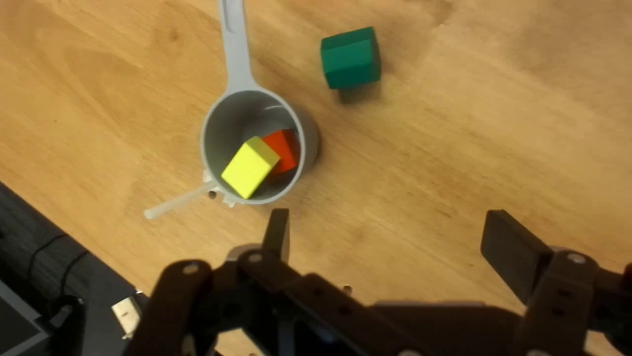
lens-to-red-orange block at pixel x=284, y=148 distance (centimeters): 29.0
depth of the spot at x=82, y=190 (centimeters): 40.7
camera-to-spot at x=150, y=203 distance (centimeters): 38.2
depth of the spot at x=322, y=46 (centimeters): 26.4
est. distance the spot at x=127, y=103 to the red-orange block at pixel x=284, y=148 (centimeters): 19.1
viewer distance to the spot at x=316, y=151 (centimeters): 30.7
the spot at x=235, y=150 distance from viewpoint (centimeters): 31.9
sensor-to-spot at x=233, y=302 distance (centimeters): 11.3
